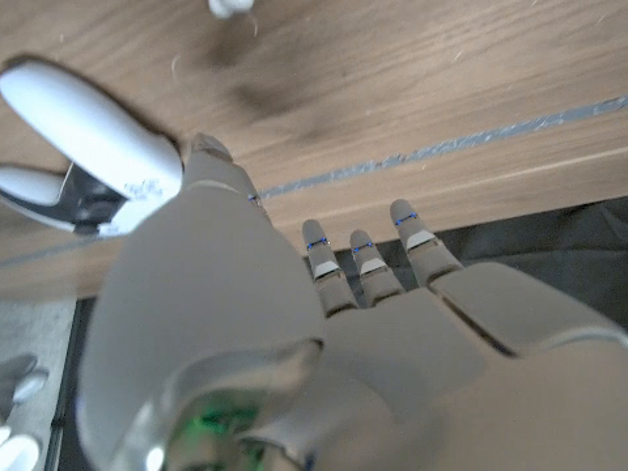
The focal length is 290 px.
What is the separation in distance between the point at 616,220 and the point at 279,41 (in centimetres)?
61.6

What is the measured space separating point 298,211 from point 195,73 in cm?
21.8

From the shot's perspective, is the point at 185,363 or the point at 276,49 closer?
the point at 185,363

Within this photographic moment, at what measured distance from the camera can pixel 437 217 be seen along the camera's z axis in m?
0.460

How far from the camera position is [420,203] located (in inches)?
15.96

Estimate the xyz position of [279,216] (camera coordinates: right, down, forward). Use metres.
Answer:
(-0.047, -0.023, 0.396)

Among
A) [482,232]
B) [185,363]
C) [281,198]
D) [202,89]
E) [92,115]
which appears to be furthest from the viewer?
[482,232]

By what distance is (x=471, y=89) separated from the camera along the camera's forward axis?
22.4cm

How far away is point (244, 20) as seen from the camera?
6.32 inches

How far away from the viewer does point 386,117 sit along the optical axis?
0.241 meters

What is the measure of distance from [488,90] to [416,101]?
5.4 centimetres

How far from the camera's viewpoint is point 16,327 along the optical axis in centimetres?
67.6

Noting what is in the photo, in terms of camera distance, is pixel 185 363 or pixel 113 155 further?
pixel 113 155

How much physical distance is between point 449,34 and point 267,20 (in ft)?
0.361

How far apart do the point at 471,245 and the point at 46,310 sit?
99.6 centimetres

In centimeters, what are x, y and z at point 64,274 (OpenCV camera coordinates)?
(-45.0, 6.5, 51.8)

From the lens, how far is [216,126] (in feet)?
0.753

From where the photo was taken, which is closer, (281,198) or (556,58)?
(556,58)

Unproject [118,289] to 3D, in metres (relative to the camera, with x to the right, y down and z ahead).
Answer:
(-0.034, 0.009, 0.050)

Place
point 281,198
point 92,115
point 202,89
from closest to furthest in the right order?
point 92,115 < point 202,89 < point 281,198

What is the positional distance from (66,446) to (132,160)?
78.7 cm

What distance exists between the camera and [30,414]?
0.653 m

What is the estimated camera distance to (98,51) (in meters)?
0.167
